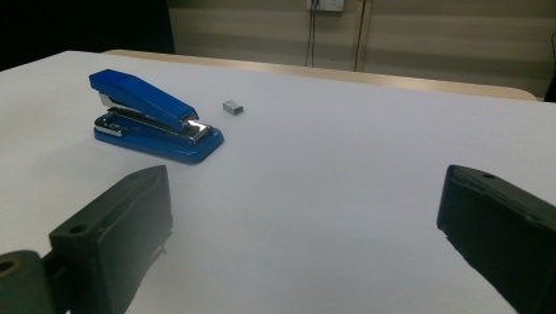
> What gripper opening do I need for the blue stapler?
A) 0.06 m
B) 0.12 m
A) 0.06 m
> What's the distance to the blue stapler from the camera position?
A) 0.26 m
B) 0.11 m
C) 0.17 m
D) 0.07 m
A) 0.26 m
